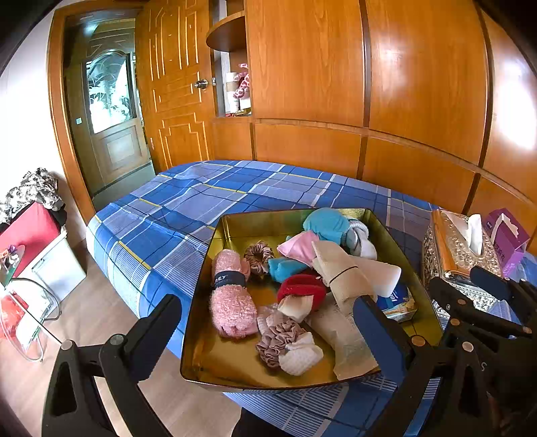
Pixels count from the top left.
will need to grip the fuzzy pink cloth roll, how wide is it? 4.4 centimeters
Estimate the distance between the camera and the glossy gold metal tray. 21.9 centimeters
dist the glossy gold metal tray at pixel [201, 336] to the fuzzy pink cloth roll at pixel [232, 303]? 6.2 centimeters
